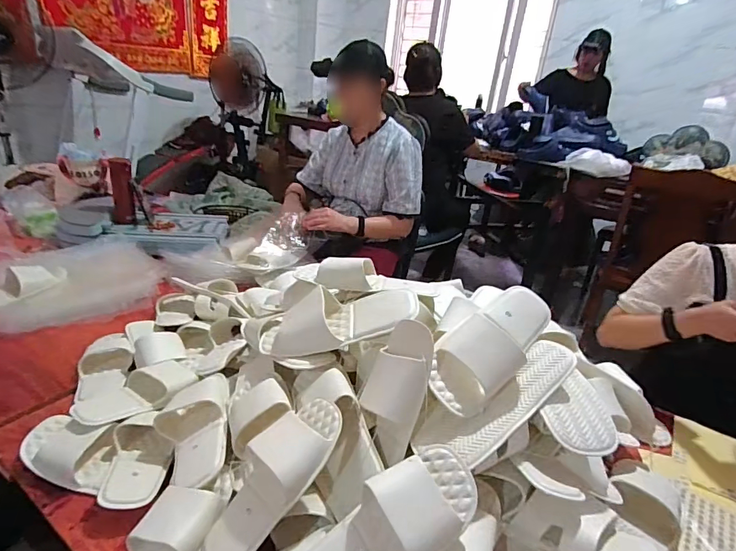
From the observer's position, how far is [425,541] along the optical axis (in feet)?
1.53

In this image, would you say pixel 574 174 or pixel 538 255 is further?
pixel 538 255

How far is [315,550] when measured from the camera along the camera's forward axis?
1.619ft

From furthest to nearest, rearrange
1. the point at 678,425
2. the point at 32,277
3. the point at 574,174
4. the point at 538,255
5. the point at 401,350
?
1. the point at 538,255
2. the point at 574,174
3. the point at 32,277
4. the point at 678,425
5. the point at 401,350

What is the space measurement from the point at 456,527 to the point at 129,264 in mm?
1156

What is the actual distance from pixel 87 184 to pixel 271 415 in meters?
1.48

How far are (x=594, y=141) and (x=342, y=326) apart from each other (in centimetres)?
178.1

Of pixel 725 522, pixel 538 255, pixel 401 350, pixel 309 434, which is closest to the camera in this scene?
pixel 309 434

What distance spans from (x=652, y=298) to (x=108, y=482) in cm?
111.6

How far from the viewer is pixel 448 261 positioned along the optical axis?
2.45 metres

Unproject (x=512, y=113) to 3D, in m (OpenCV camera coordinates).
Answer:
(0.813, -0.912, 2.411)

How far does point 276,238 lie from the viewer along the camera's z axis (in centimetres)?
132.9

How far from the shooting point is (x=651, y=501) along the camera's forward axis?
66.2cm

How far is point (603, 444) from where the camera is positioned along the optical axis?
1.828 ft

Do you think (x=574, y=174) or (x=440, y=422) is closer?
(x=440, y=422)

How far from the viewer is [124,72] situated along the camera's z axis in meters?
2.32

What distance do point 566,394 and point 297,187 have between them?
4.078 feet

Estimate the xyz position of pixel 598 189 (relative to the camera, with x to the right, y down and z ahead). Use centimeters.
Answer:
(112.3, -41.7, 209.0)

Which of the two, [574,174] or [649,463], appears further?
[574,174]

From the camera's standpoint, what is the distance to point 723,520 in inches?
27.78

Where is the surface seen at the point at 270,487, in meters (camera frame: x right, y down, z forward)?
(-0.124, 0.268, 0.543)

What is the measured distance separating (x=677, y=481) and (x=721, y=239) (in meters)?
1.36

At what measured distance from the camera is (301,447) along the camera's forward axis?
536mm
